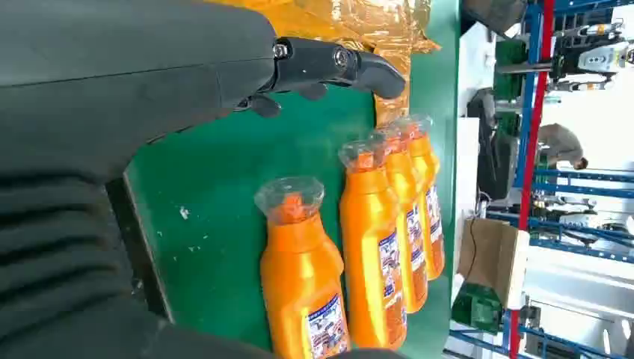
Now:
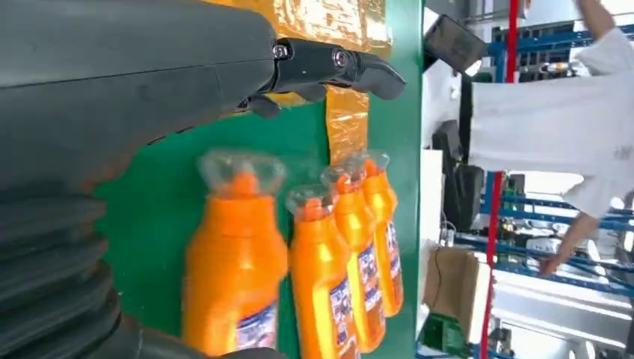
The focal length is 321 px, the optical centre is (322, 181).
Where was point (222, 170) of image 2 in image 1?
moved
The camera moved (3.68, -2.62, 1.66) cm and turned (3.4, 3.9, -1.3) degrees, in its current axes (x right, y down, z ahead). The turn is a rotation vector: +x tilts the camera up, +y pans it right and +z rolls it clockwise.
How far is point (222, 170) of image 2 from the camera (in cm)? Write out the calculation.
Match in image 1: it moved, so can't triangulate
Estimated depth ≈ 26.8 cm
